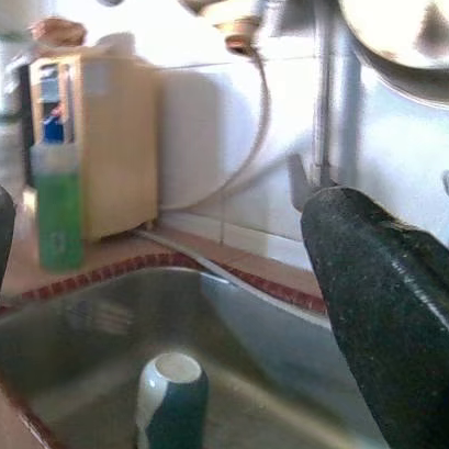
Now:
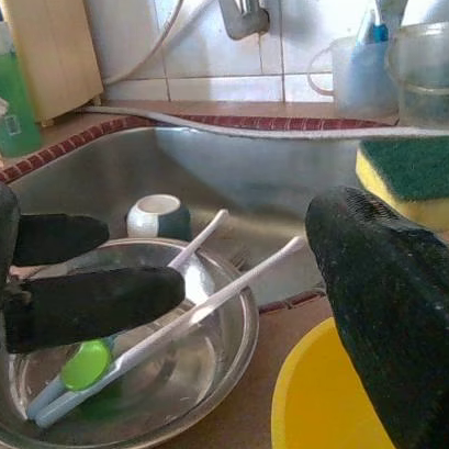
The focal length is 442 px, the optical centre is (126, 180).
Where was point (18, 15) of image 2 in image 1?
[90, 139]
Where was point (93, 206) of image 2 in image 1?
[120, 340]
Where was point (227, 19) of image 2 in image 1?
[294, 188]
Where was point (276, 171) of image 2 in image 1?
[322, 361]
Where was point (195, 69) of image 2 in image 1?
[254, 221]
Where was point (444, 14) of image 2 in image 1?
out of view
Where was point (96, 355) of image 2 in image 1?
out of view
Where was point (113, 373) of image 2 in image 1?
out of view
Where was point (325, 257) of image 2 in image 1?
on the gripper
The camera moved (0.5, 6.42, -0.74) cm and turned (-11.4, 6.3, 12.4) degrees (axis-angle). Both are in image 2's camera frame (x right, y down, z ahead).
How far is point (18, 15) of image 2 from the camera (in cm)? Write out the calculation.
In image 1: (90, 139)
Lens distortion: small
Without the rotation = (90, 139) rotated by (11.4, -6.3, -12.4) degrees = (20, 61)
Disparity in y = 61 - 15 = 46 px
Pixels from centre = 61 - 180 = -119 px
Depth = (focal length × move down - pixels from centre × move ahead) / disparity = (442 × 6.42 - (-119) × (-0.74)) / 46 = (2837.64 - 88.06) / 46 = 2749.58 / 46 = 59.8 cm
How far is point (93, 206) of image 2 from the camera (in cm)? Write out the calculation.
In image 1: (120, 340)
Lens distortion: small
Without the rotation = (120, 340) rotated by (11.4, -6.3, -12.4) degrees = (97, 250)
Disparity in y = 250 - 206 = 44 px
Pixels from centre = 250 - 180 = 70 px
Depth = (focal length × move down - pixels from centre × move ahead) / disparity = (442 × 6.42 - 70 × (-0.74)) / 44 = (2837.64 - (-51.8)) / 44 = 2889.44 / 44 = 65.7 cm
